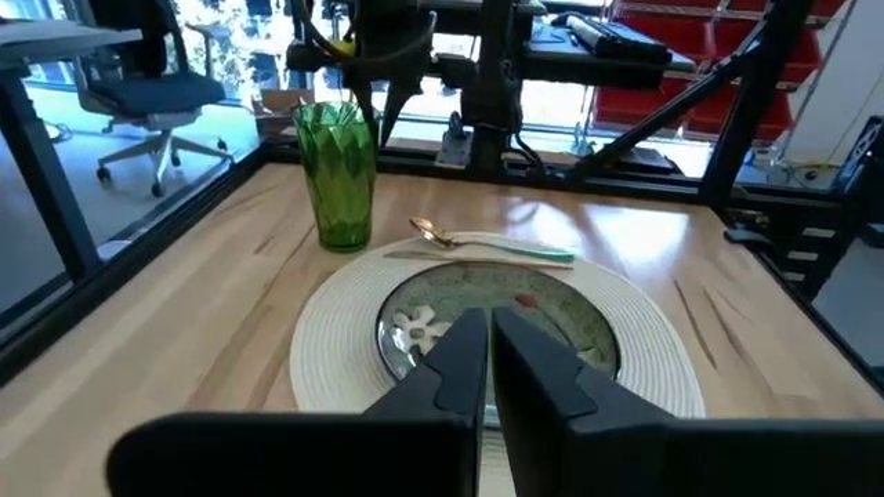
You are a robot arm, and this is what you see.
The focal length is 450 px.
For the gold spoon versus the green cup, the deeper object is the gold spoon.
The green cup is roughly 3.0 inches across.
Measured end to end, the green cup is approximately 6.5 inches.
